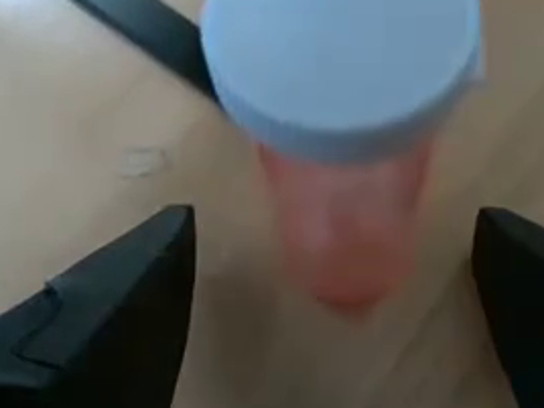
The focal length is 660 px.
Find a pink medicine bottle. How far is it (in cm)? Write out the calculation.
Location: (340, 9)
Opposite edges: (259, 144), (479, 55)
Apparent size = sqrt((479 - 259)**2 + (144 - 55)**2) = 237 px
Physical size ~ 2.1 cm
Distance = focal length * physical size / apparent size = 660 * 2.1 / 237 = 5.8 cm
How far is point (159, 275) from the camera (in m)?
0.082
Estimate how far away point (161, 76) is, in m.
0.133
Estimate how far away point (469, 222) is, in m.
0.111
